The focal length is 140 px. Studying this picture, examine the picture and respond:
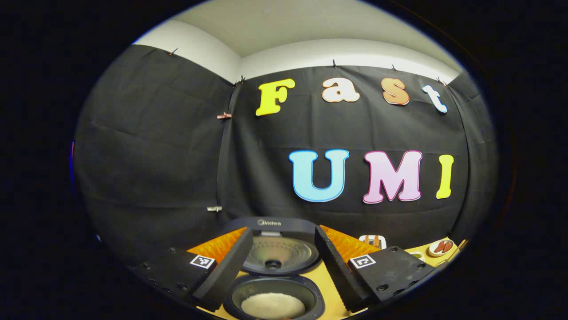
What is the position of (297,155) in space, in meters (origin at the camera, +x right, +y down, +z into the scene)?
(0.077, -0.051, 0.794)

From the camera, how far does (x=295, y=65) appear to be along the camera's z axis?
2.953 ft

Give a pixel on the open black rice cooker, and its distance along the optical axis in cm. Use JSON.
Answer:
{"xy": [274, 266], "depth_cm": 24.3}

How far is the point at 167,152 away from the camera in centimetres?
58.1

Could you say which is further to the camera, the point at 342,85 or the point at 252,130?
the point at 252,130

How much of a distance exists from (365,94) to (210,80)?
1135mm

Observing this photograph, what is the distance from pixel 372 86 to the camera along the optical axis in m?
0.642

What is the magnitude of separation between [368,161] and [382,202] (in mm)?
257

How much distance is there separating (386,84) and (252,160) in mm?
1063

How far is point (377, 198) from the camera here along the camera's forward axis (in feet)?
1.907

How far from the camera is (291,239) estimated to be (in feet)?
0.668

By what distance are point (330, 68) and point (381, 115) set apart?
576mm

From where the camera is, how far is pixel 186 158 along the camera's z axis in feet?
2.291

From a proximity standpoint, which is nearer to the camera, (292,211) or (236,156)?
(292,211)

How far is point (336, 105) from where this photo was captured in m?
0.742

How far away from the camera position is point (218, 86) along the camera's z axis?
3.011 ft

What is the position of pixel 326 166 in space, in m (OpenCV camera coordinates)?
(0.222, 0.016, 0.719)

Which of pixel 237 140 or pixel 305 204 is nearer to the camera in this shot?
pixel 305 204
